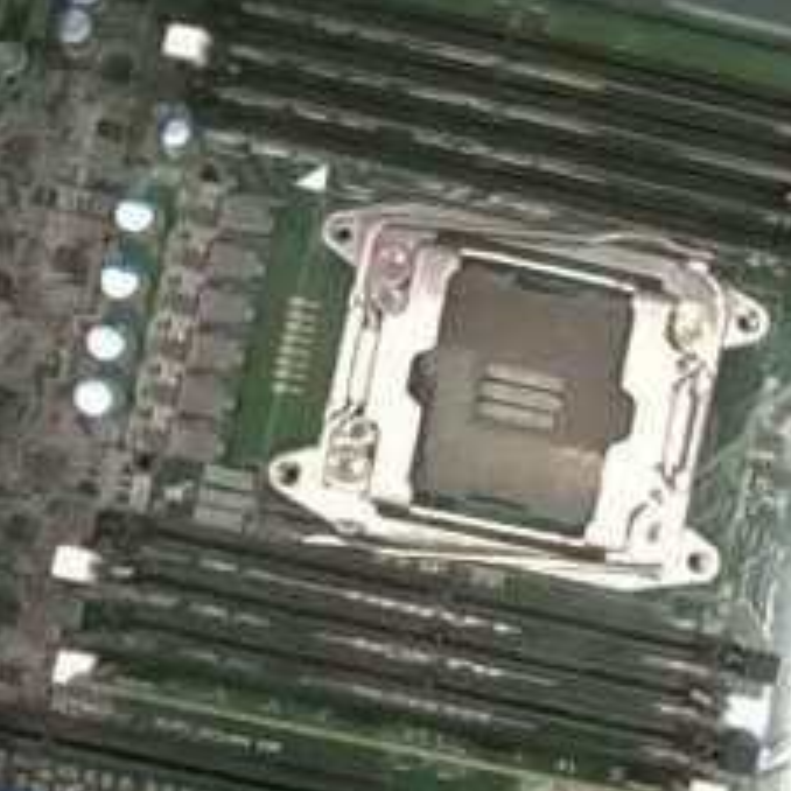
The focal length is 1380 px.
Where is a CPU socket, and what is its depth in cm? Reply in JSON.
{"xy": [519, 390], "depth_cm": 31.4}
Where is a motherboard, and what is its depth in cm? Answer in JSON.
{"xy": [397, 435], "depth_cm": 30.8}
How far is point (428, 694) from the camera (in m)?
0.312
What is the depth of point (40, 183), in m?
0.312
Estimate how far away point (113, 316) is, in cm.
31.2
